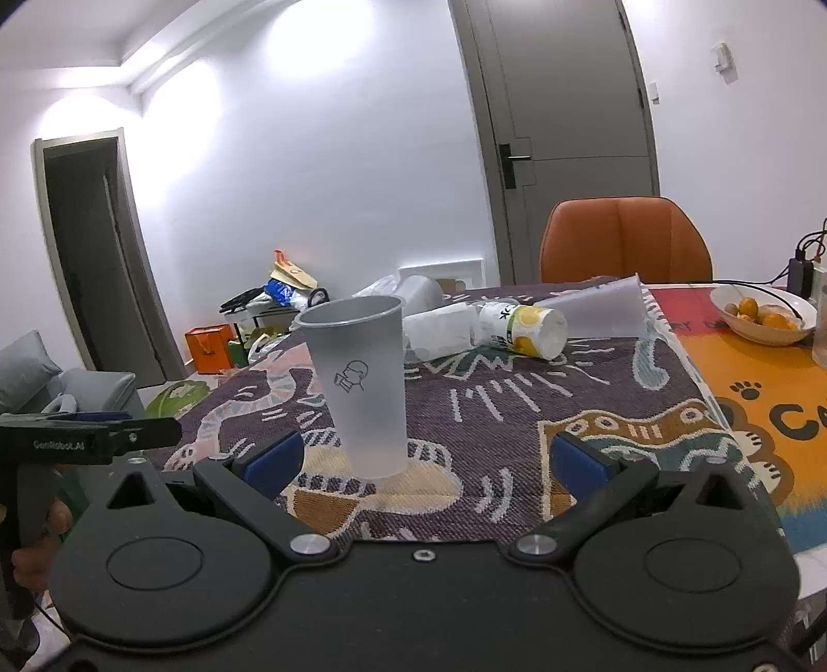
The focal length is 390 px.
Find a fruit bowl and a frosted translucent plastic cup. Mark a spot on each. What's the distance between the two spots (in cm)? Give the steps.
Fruit bowl: at (724, 295), depth ≈ 46.9 cm
Frosted translucent plastic cup: at (354, 337), depth ≈ 25.2 cm
Gap across the image ≈ 52.6 cm
Depth gap = 46.9 − 25.2 = 21.7 cm
Straight-line distance = √(gap across the image² + depth gap²) = √(52.6² + 21.7²) = 56.9 cm
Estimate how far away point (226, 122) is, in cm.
184.2
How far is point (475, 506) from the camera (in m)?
0.263
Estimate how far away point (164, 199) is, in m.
2.154
